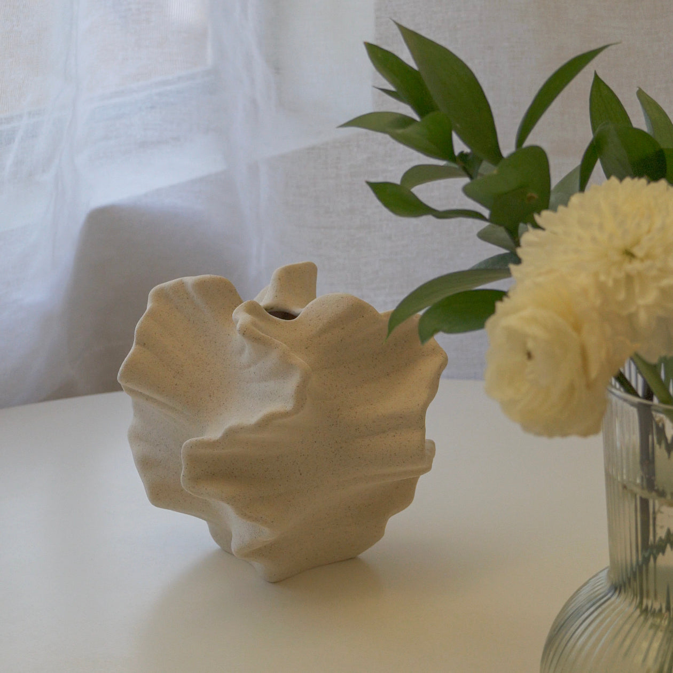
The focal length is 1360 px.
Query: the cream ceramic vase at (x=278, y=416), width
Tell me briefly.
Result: 19.3 centimeters or so.
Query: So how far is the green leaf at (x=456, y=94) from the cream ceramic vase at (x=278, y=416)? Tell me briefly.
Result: About 26.4 centimeters, straight-line.
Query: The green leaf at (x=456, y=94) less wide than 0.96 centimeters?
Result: Nope
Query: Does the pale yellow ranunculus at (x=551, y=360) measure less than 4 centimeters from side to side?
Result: Nope
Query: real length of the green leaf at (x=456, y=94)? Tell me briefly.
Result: Roughly 8.8 centimeters.
